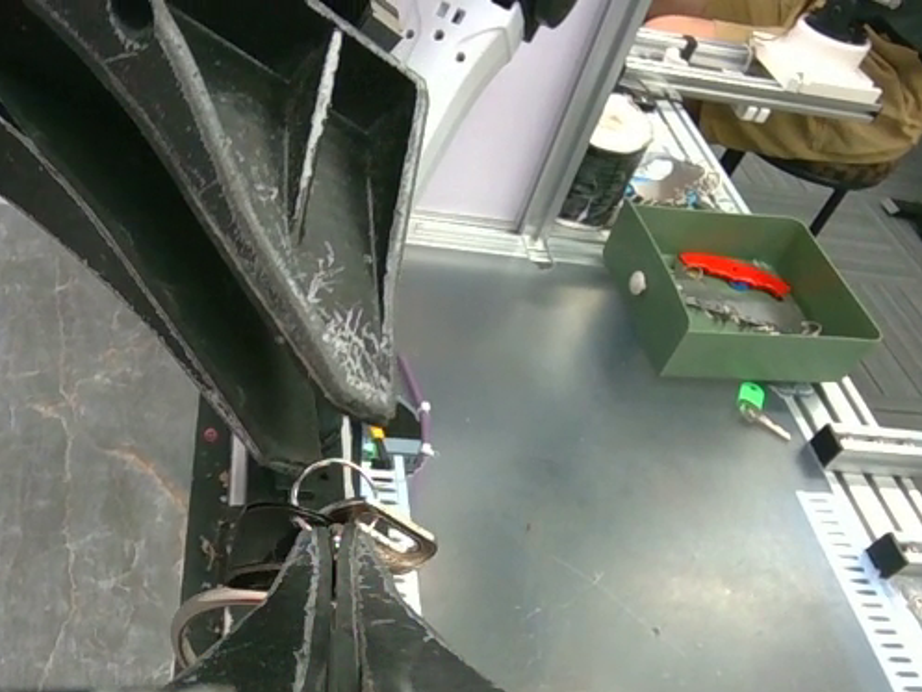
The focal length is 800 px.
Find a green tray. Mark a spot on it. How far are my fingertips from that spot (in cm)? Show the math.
Where the fingertips would meet: at (337, 547), depth ≈ 14.9 cm
Green tray: at (696, 347), depth ≈ 70.0 cm
Ahead = object depth - fingertip depth = 70.0 - 14.9 = 55.1 cm
Right of the fingertips ≈ 30.8 cm
Down from the fingertips ≈ -10.6 cm
Distance = sqrt(ahead^2 + right^2 + down^2) = sqrt(55.1^2 + 30.8^2 + (-10.6)^2) = 64.0 cm
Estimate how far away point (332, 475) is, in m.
0.165
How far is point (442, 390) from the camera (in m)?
0.669
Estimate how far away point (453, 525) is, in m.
0.580
